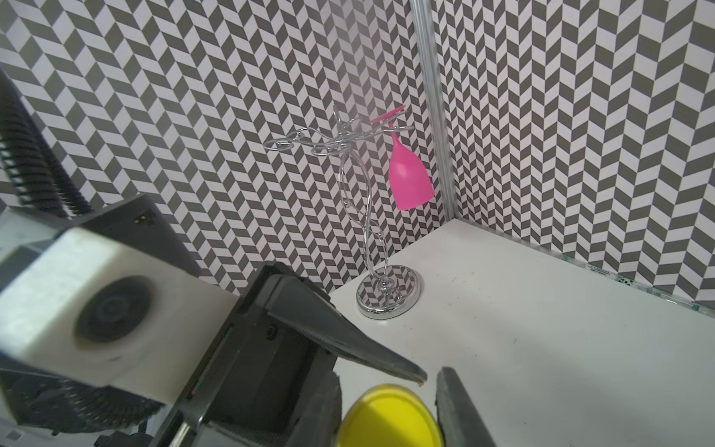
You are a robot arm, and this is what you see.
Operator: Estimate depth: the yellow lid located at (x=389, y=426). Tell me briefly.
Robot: Looks like 83mm.
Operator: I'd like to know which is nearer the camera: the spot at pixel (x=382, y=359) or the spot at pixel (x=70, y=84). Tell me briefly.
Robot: The spot at pixel (x=382, y=359), I think.
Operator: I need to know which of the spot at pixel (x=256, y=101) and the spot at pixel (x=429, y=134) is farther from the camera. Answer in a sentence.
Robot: I'd go with the spot at pixel (x=429, y=134).
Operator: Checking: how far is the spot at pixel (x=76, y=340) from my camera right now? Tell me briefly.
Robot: Roughly 75mm.
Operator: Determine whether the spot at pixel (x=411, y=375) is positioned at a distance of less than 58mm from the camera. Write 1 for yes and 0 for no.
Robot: 0
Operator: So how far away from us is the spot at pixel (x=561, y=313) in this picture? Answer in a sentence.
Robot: The camera is 443mm from the spot at pixel (x=561, y=313).
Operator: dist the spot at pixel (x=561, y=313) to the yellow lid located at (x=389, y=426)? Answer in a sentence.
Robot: I get 505mm.
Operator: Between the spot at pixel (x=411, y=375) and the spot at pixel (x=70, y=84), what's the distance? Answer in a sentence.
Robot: It comes to 627mm.
